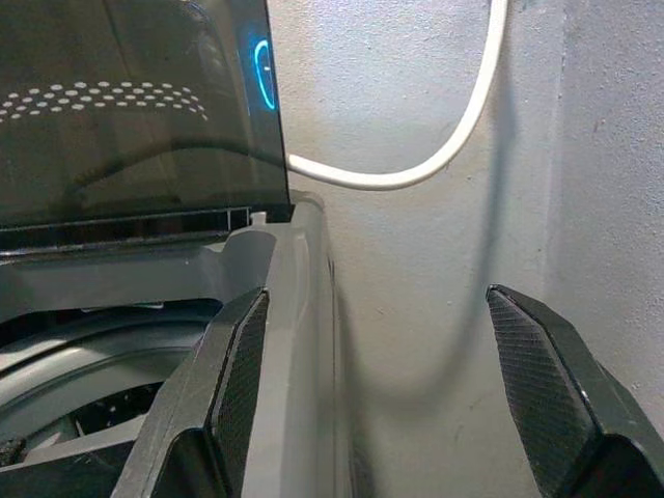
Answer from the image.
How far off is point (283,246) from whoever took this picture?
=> about 38.2 cm
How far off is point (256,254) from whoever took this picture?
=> about 42.9 cm
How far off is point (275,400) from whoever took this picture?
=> about 20.9 cm
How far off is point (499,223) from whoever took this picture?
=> about 64.8 cm
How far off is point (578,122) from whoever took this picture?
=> about 54.9 cm
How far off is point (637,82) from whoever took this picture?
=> about 44.3 cm
